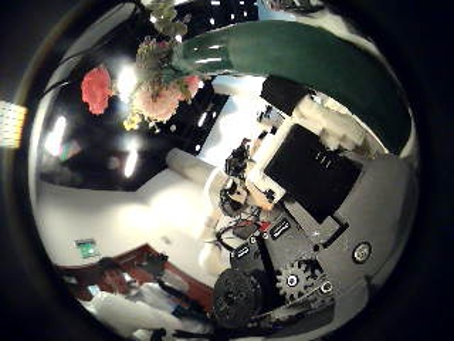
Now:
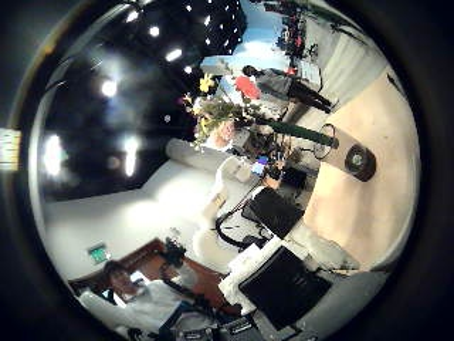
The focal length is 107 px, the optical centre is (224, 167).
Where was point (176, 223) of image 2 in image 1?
[167, 232]
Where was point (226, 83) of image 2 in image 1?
[232, 103]
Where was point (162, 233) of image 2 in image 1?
[153, 240]
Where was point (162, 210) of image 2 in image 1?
[155, 217]
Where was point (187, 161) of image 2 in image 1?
[186, 172]
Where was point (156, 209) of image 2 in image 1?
[149, 215]
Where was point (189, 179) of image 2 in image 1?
[185, 191]
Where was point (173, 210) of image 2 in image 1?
[166, 219]
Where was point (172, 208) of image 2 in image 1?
[165, 216]
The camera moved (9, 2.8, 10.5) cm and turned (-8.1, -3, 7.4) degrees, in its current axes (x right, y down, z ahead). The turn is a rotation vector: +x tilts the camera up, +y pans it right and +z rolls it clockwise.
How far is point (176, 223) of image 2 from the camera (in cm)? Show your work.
In image 1: (167, 232)
Lens distortion: too large to triangulate
Depth by eye ~ 170.9 cm
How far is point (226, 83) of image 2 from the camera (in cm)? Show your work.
In image 1: (232, 103)
Lens distortion: too large to triangulate
Depth by eye ~ 390.0 cm
